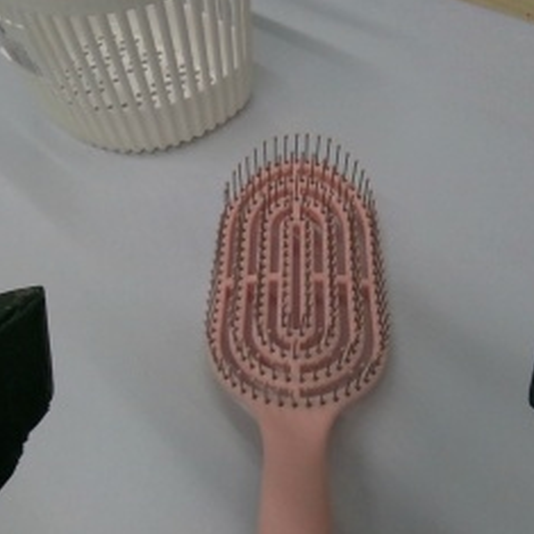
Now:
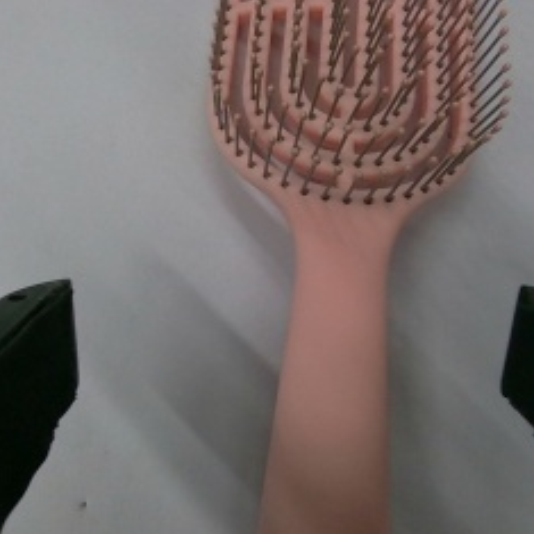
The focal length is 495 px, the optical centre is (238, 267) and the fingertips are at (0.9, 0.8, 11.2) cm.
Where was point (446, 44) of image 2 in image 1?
[360, 295]
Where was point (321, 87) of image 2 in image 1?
[278, 332]
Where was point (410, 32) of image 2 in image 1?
[334, 291]
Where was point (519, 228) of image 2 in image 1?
[428, 415]
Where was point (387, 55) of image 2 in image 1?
[320, 307]
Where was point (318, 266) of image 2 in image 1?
[277, 451]
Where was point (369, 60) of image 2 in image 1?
[308, 310]
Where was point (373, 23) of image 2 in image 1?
[310, 287]
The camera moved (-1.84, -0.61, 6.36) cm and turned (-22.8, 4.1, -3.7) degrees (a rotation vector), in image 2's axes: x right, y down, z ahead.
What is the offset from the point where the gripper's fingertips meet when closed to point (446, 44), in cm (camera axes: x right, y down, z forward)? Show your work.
Same point in image 1: (360, 295)
Lens distortion: small
Without the rotation = (360, 295) rotated by (22.8, -4.1, 3.7) degrees = (333, 100)
Parallax in x = 333 - 446 = -113 px
Pixels from centre = 333 - 238 = 95 px
Depth = (focal length · move right - pixels from centre · move ahead) / parallax = (495 · (-1.84) - 95 · 6.36) / (-113) = (-910.8 - 604.2) / (-113) = -1515 / (-113) = 13.4 cm
Right of the camera = (x - centre x) · depth / focal length = (446 - 238) · 13.4 / 495 = 5.6 cm
Down from the camera = (y - centre y) · depth / focal length = (44 - 267) · 13.4 / 495 = -6.0 cm
From the fingertips = (right, down, depth) - fingertips = (5.6, -6.0, 13.4) - (0.9, 0.8, 11.2) = (4.7, -6.8, 2.2) cm
Between the fingers? no
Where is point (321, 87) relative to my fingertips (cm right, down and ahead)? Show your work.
Same point in image 1: (278, 332)
Lens distortion: small
Without the rotation = (278, 332) rotated by (22.8, -4.1, 3.7) degrees = (245, 133)
Parallax in x = 245 - 321 = -76 px
Pixels from centre = 245 - 238 = 7 px
Depth = (focal length · move right - pixels from centre · move ahead) / parallax = (495 · (-1.84) - 7 · 6.36) / (-76) = (-910.8 - 44.52) / (-76) = -955.32 / (-76) = 12.6 cm
Right of the camera = (x - centre x) · depth / focal length = (321 - 238) · 12.6 / 495 = 2.1 cm
Down from the camera = (y - centre y) · depth / focal length = (87 - 267) · 12.6 / 495 = -4.6 cm
From the fingertips = (right, down, depth) - fingertips = (2.1, -4.6, 12.6) - (0.9, 0.8, 11.2) = (1.2, -5.4, 1.4) cm
Between the fingers? no
